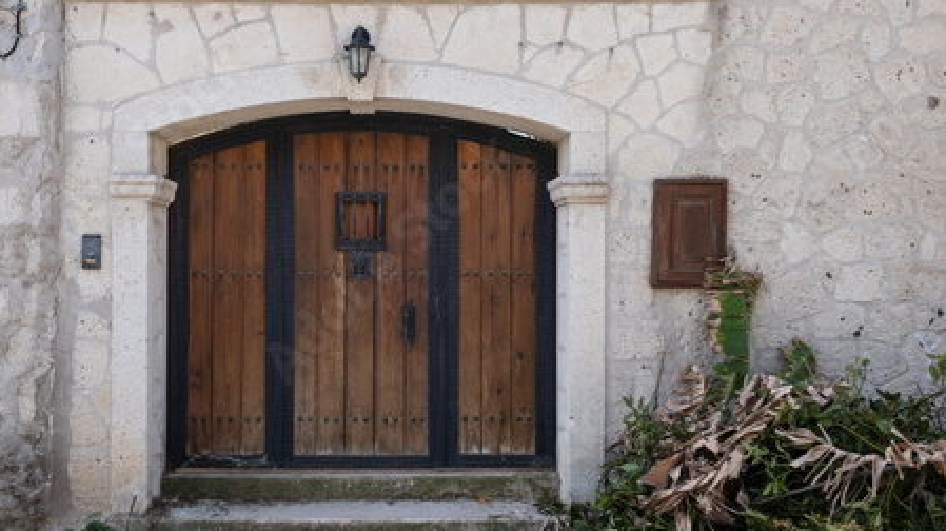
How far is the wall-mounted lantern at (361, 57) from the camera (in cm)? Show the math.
Edge pixels: (366, 28), (351, 75)
Physical size ≈ 26.5 cm
Apparent size = √((366 − 351)² + (75 − 28)²) = 49 px
Focal length ≈ 800 px
Distance = focal length × physical size ÷ apparent size = 800 × 26.5 ÷ 49 = 432.7 cm
